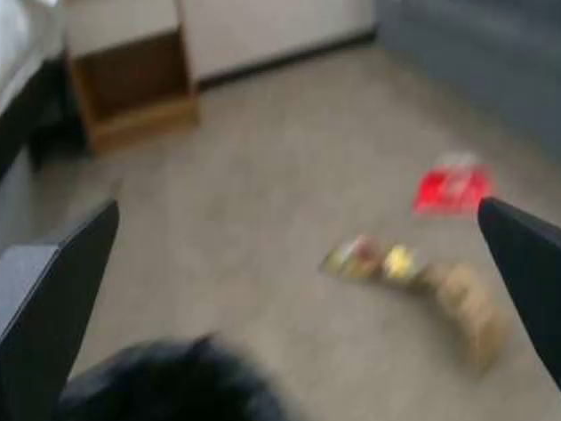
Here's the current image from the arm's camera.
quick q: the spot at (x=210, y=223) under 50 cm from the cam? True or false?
false
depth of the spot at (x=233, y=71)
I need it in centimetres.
187.1
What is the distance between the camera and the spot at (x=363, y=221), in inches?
39.1
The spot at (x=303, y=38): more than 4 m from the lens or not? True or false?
false
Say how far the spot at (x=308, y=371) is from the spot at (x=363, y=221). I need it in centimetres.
36.1
